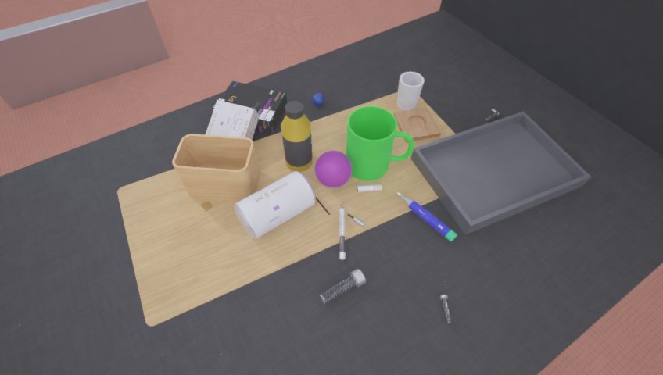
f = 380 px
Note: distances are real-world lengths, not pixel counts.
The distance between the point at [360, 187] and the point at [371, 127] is 11.6 cm.
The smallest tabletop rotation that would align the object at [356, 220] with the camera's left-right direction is 39°.
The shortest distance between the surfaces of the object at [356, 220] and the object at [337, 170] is 5.1 cm.
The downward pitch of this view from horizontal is 54°.
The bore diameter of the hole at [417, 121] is 3.7 cm.
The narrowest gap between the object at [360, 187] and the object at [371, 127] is 1.4 cm.
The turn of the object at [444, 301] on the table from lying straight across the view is 88°.
